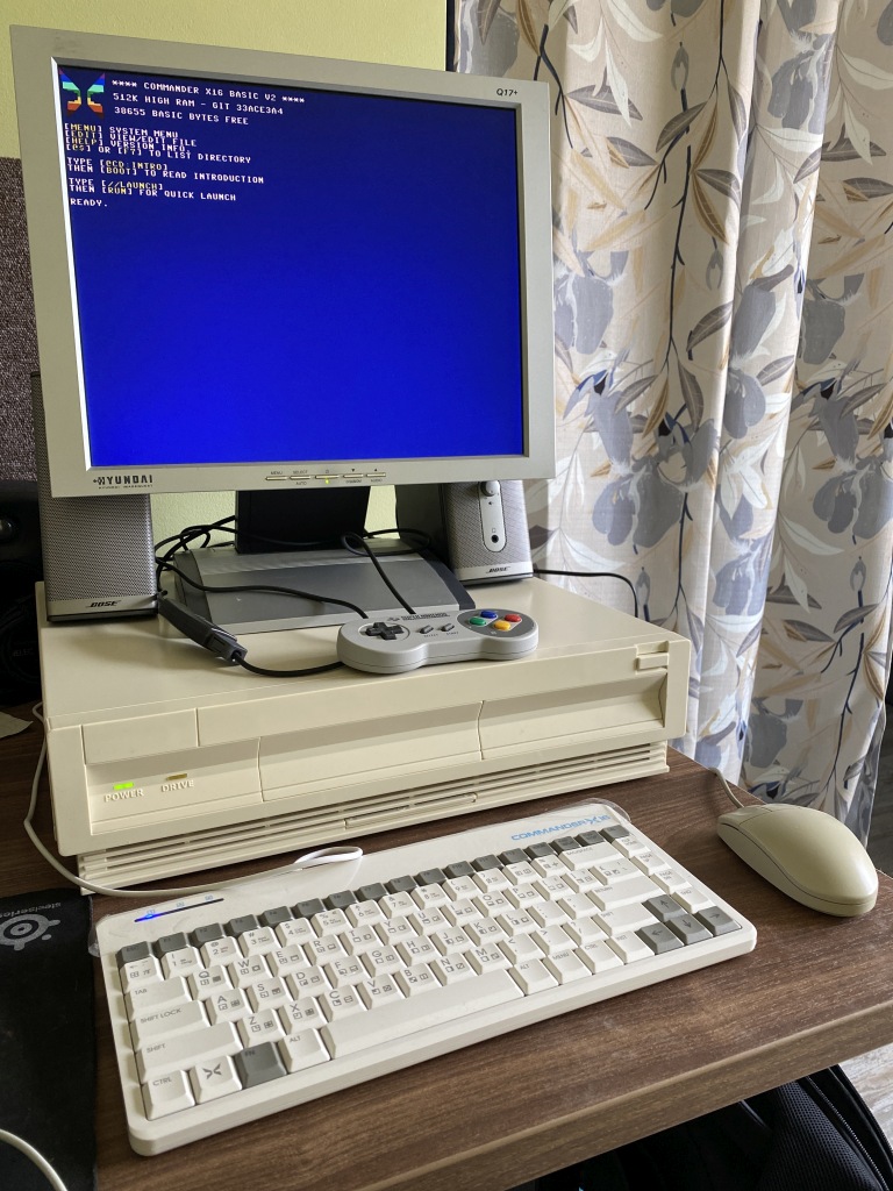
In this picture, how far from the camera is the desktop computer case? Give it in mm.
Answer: 701 millimeters.
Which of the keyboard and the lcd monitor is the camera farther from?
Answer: The lcd monitor.
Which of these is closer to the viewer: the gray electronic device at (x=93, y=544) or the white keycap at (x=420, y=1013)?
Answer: The white keycap.
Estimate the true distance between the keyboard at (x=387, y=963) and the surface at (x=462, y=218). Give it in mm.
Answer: 513 millimeters.
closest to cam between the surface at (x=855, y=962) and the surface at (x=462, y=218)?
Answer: The surface at (x=855, y=962).
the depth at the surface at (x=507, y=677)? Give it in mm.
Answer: 732 millimeters.
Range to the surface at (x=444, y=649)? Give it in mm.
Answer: 727 millimeters.
